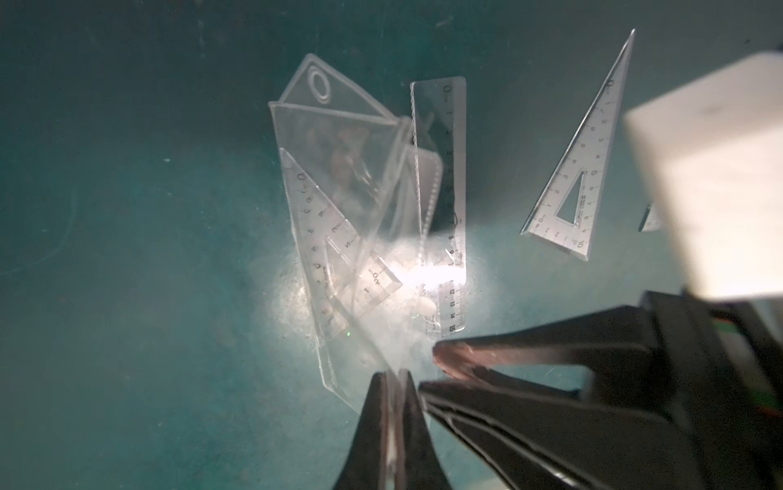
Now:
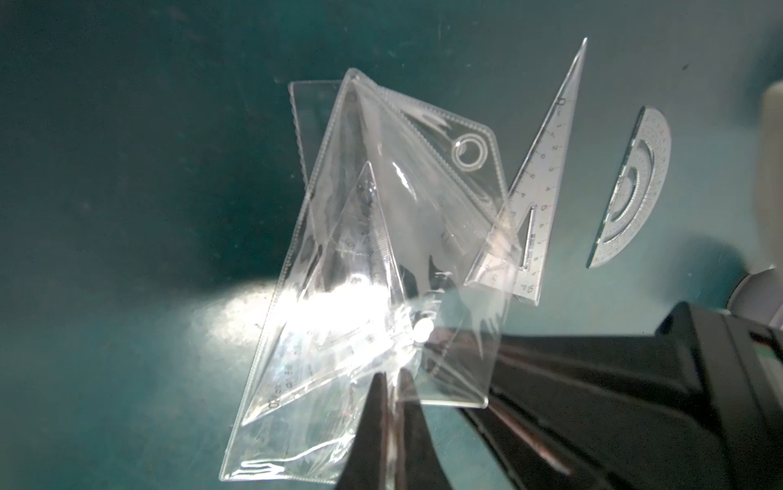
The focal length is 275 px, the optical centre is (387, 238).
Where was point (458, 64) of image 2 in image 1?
[522, 62]
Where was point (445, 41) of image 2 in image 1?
[512, 47]
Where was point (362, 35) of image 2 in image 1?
[455, 50]
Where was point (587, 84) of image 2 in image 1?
[636, 66]
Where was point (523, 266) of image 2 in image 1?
[573, 223]
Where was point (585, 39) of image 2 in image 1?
[633, 30]
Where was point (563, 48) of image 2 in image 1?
[611, 40]
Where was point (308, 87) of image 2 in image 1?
[419, 87]
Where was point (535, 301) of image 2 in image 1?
[585, 256]
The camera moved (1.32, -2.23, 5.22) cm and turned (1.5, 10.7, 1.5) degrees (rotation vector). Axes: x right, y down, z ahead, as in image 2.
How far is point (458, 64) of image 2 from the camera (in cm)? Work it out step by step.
Same point in image 1: (522, 62)
Lens distortion: small, but non-square pixels can throw off triangulation
Estimated depth ≈ 10.2 cm
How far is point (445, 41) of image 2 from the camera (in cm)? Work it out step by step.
Same point in image 1: (512, 47)
Lens distortion: small, but non-square pixels can throw off triangulation
Estimated depth ≈ 9.7 cm
